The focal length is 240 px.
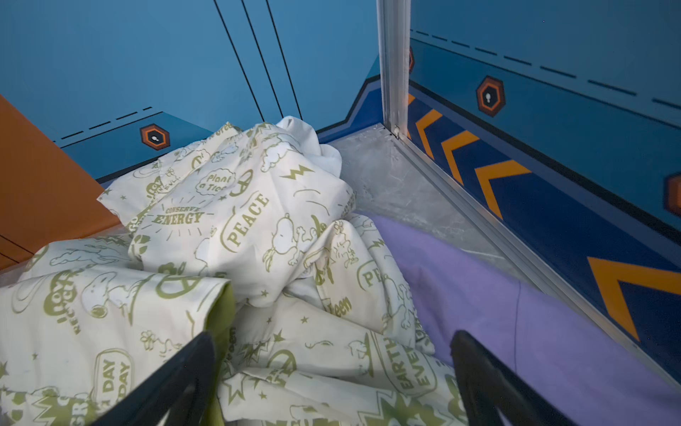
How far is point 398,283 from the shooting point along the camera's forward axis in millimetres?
211

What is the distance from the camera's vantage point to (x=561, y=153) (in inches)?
9.64

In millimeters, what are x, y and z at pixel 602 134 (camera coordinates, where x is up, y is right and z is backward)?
(58, 234, -207)

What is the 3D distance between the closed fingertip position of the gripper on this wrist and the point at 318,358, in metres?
0.100

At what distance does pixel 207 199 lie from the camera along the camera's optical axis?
0.242 m

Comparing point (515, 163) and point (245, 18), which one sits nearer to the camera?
point (515, 163)

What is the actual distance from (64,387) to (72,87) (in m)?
0.386

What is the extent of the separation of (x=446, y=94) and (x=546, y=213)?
210 mm

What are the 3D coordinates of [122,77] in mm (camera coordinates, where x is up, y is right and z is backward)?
(184, -321, -364)

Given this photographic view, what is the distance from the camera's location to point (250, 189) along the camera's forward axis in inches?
8.35

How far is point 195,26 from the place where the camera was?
35.6 centimetres

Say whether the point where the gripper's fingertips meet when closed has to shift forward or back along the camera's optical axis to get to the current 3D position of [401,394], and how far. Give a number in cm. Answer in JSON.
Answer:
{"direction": "forward", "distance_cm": 6.3}

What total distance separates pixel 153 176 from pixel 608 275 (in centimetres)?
60.0

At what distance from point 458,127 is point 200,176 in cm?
37.3

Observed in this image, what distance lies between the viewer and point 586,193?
234 mm

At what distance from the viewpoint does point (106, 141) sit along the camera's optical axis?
16.05 inches

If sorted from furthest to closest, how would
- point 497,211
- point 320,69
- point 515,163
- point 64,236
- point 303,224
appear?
1. point 64,236
2. point 320,69
3. point 497,211
4. point 515,163
5. point 303,224

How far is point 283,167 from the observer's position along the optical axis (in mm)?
214

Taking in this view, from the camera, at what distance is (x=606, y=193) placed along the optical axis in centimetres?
21.9

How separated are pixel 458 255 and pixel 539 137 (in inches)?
5.85

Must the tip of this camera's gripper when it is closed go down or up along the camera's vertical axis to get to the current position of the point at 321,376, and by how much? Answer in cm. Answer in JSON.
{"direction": "down", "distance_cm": 6.3}

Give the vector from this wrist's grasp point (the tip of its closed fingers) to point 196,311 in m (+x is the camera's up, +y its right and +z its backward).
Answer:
(-0.012, -0.085, -0.057)

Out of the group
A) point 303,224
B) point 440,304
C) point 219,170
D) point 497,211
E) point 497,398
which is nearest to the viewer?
point 497,398

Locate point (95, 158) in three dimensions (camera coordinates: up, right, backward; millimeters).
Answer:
(78, -414, -417)

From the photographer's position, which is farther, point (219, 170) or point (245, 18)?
point (245, 18)

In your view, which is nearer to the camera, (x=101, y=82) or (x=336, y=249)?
(x=336, y=249)
